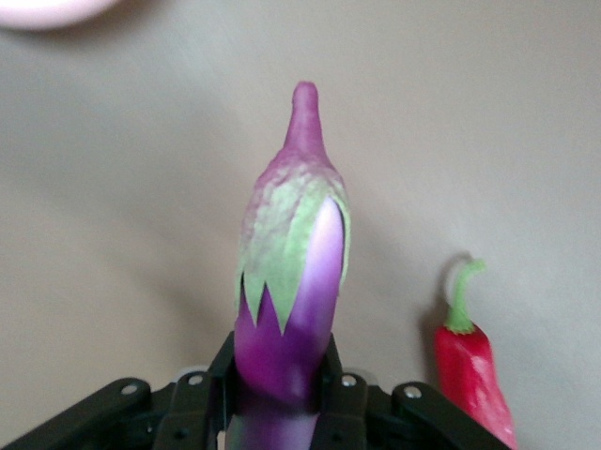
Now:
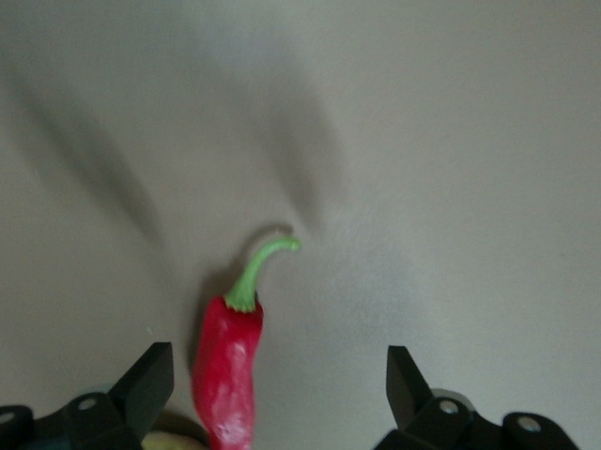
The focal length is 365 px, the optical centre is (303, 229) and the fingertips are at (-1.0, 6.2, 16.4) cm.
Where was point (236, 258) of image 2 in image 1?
[436, 294]
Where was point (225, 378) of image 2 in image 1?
[480, 388]
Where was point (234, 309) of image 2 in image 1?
[461, 333]
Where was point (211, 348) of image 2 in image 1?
[457, 367]
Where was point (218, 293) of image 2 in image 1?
[438, 324]
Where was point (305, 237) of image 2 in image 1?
[483, 256]
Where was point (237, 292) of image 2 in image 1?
[455, 319]
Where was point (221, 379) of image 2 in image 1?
[477, 390]
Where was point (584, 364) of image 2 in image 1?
out of view
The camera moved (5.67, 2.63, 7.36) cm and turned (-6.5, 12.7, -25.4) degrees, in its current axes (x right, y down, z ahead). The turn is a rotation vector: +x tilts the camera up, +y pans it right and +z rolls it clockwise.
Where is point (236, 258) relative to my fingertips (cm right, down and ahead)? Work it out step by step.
Match in image 1: (436, 294)
Lens distortion: small
Without the rotation = (436, 294) rotated by (6.5, -12.7, 25.4) degrees = (322, 281)
Shift in x = 322 - 236 = 86 px
Pixels from centre = 322 - 303 = 19 px
Depth = (focal length · move right - pixels from centre · move ahead) / shift = (365 · 5.67 - 19 · 7.36) / 86 = (2069.55 - 139.84) / 86 = 1929.71 / 86 = 22.4 cm
Right of the camera = (x - centre x) · depth / focal length = (236 - 303) · 22.4 / 365 = -4.1 cm
Down from the camera = (y - centre y) · depth / focal length = (258 - 229) · 22.4 / 365 = 1.8 cm
From the fingertips = (right, down, depth) - fingertips = (-4.1, 1.8, 22.4) - (-1.0, 6.2, 16.4) = (-3.1, -4.4, 6.0) cm
Would closing now pinch that exact spot? no
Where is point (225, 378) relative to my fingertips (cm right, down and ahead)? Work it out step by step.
Match in image 1: (480, 388)
Lens distortion: small
Without the rotation = (480, 388) rotated by (6.5, -12.7, 25.4) degrees = (319, 372)
Shift in x = 319 - 225 = 94 px
Pixels from centre = 319 - 303 = 16 px
Depth = (focal length · move right - pixels from centre · move ahead) / shift = (365 · 5.67 - 16 · 7.36) / 94 = (2069.55 - 117.76) / 94 = 1951.79 / 94 = 20.8 cm
Right of the camera = (x - centre x) · depth / focal length = (225 - 303) · 20.8 / 365 = -4.4 cm
Down from the camera = (y - centre y) · depth / focal length = (378 - 229) · 20.8 / 365 = 8.5 cm
From the fingertips = (right, down, depth) - fingertips = (-4.4, 8.5, 20.8) - (-1.0, 6.2, 16.4) = (-3.4, 2.3, 4.4) cm
Would closing now pinch that exact spot? no
